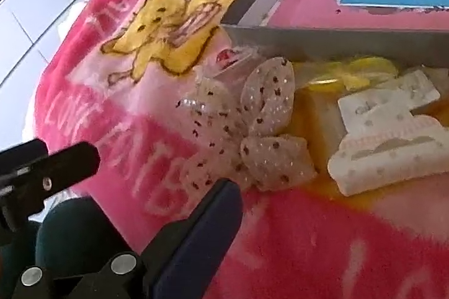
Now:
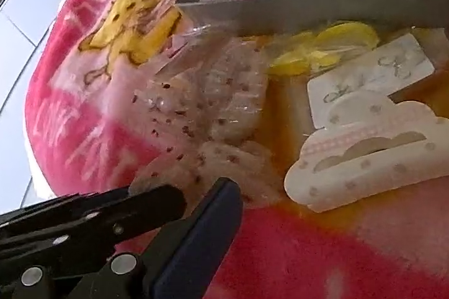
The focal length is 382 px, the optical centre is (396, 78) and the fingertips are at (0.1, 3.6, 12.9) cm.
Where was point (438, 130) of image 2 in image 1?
[445, 135]
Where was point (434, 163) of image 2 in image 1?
[442, 157]
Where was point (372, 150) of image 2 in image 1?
[397, 146]
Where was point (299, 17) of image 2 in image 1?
[327, 49]
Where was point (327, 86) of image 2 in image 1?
[356, 102]
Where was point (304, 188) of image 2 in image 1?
[343, 171]
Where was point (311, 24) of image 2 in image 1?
[338, 55]
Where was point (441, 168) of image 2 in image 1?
[446, 162]
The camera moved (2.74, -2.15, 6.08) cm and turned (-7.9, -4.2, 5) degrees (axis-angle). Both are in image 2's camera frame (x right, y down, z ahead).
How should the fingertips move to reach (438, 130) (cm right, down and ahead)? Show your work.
In image 1: (445, 135)
Lens distortion: small
Without the rotation = (445, 135) rotated by (7.9, 4.2, -5) degrees = (476, 77)
Parallax in y = 77 − 130 = -53 px
Pixels from centre = 77 − 78 = -1 px
Depth = (focal length × move down − pixels from centre × move ahead) / parallax = (382 × (-2.15) − (-1) × 6.08) / (-53) = (-821.3 − (-6.08)) / (-53) = -815.22 / (-53) = 15.4 cm
Right of the camera = (x − centre x) × depth / focal length = (438 − 396) × 15.4 / 382 = 1.7 cm
Down from the camera = (y − centre y) × depth / focal length = (130 − 78) × 15.4 / 382 = 2.1 cm
From the fingertips = (right, down, depth) − fingertips = (1.7, 2.1, 15.4) − (0.1, 3.6, 12.9) = (1.6, -1.5, 2.5) cm
Is that point where the fingertips would close? no
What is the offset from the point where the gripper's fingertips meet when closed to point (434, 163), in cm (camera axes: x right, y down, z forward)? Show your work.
In image 1: (442, 157)
Lens distortion: small
Without the rotation = (442, 157) rotated by (7.9, 4.2, -5) degrees = (474, 98)
Parallax in y = 98 − 163 = -65 px
Pixels from centre = 98 − 78 = 20 px
Depth = (focal length × move down − pixels from centre × move ahead) / parallax = (382 × (-2.15) − 20 × 6.08) / (-65) = (-821.3 − 121.6) / (-65) = -942.9 / (-65) = 14.5 cm
Right of the camera = (x − centre x) × depth / focal length = (434 − 396) × 14.5 / 382 = 1.4 cm
Down from the camera = (y − centre y) × depth / focal length = (163 − 78) × 14.5 / 382 = 3.2 cm
From the fingertips = (right, down, depth) − fingertips = (1.4, 3.2, 14.5) − (0.1, 3.6, 12.9) = (1.3, -0.4, 1.6) cm
Is that point where the fingertips would close? no
